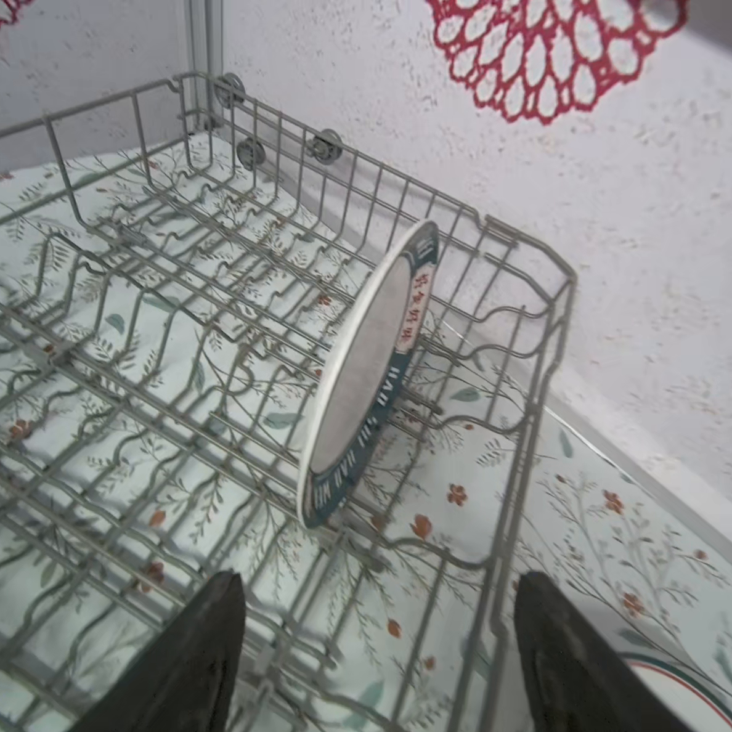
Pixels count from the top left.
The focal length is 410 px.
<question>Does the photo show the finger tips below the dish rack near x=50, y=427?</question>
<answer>Yes.</answer>
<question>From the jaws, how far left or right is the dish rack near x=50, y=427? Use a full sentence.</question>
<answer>The side-to-side move that centers the gripper on the dish rack near x=50, y=427 is 21.7 centimeters left.</answer>
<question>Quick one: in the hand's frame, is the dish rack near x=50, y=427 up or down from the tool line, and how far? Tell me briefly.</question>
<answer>You'd move 7.4 centimeters down.</answer>
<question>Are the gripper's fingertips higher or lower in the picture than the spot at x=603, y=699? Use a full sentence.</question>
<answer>The gripper's fingertips are higher in the picture.</answer>
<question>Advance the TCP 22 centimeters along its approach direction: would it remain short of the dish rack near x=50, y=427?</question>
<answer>No.</answer>
